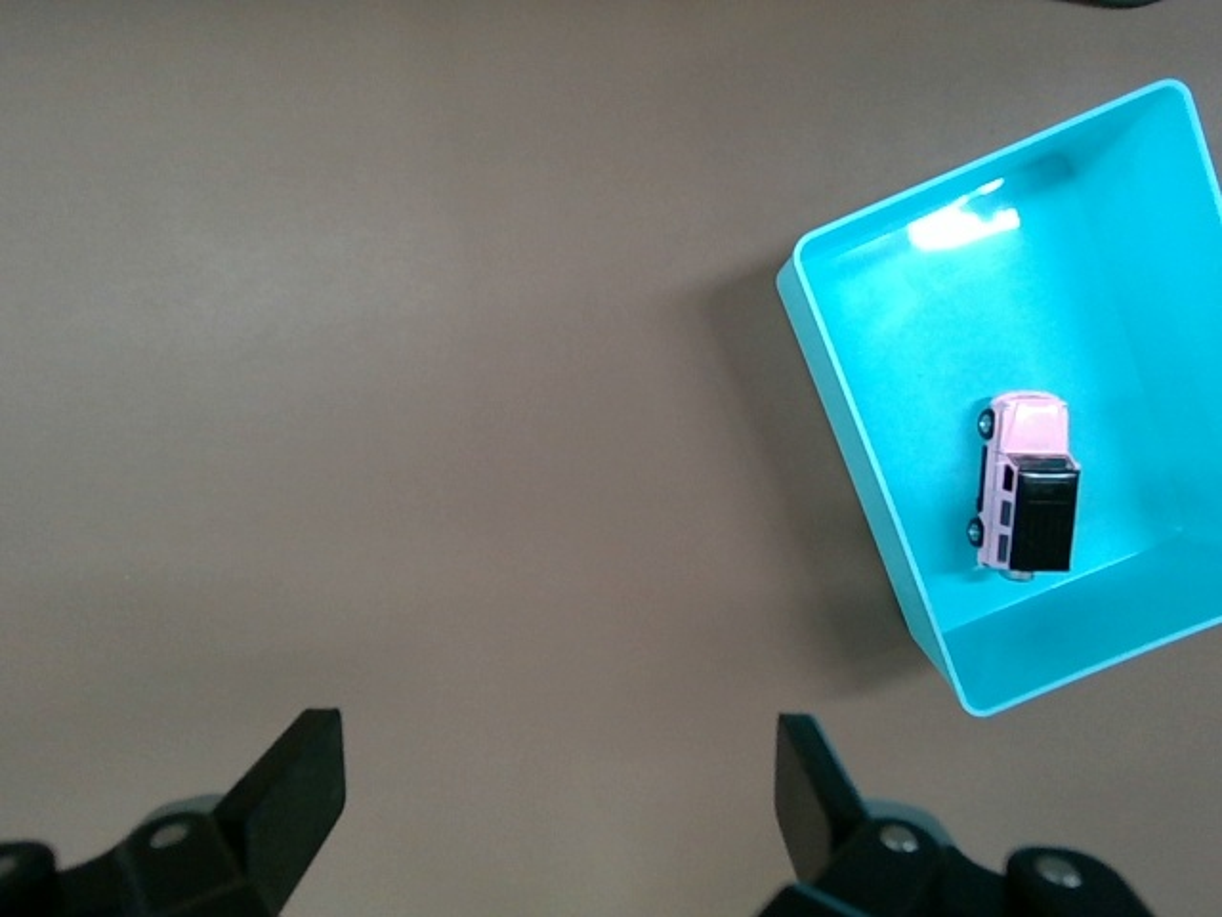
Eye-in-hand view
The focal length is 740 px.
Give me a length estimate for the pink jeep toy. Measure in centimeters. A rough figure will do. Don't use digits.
thirteen centimetres
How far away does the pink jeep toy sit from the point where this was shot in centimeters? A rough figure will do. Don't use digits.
forty-nine centimetres
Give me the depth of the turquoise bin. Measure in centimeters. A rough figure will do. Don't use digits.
forty-six centimetres
